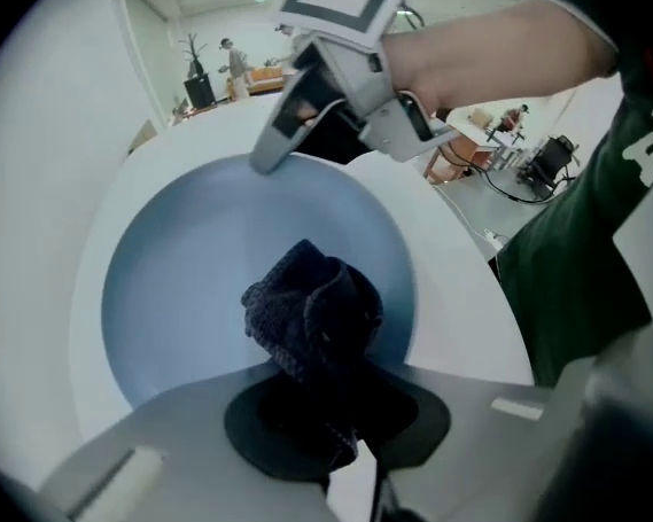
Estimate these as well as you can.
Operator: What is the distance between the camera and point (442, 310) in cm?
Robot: 14.6 cm
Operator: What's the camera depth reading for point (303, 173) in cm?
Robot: 16.5 cm
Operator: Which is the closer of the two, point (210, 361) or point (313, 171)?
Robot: point (210, 361)
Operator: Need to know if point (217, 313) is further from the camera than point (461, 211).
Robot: nope
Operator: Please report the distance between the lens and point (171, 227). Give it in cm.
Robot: 15.6 cm
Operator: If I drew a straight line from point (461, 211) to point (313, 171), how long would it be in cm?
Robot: 164.0 cm
